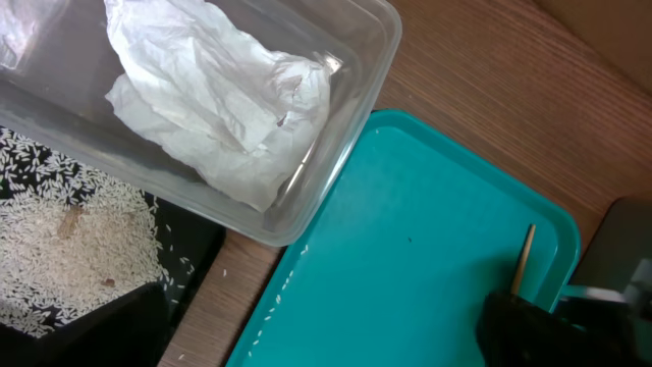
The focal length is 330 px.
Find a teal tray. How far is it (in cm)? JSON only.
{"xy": [405, 250], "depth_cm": 34.9}
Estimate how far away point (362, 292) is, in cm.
34.2
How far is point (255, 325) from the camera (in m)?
0.32
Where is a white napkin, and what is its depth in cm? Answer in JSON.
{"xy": [220, 98], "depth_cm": 24.9}
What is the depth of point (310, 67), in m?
0.30
